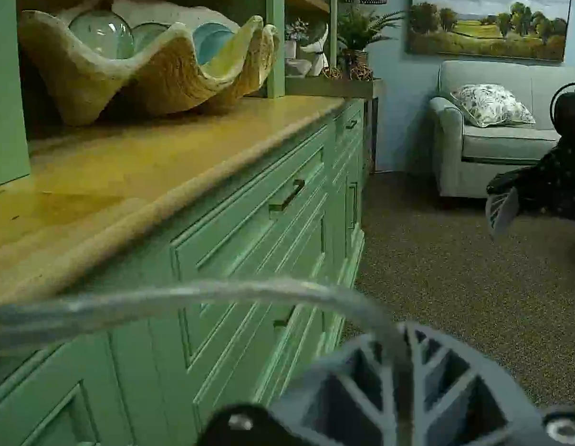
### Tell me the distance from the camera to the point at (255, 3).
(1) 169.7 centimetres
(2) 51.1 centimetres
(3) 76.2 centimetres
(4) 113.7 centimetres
(4)

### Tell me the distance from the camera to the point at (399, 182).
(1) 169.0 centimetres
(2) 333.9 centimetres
(2)

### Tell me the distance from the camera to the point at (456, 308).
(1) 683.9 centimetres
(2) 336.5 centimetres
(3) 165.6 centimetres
(3)

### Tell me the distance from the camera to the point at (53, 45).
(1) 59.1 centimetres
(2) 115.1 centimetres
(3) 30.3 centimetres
(1)

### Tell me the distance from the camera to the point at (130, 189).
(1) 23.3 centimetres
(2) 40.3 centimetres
(2)

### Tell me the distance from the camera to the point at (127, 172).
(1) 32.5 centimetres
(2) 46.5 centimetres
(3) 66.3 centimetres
(2)

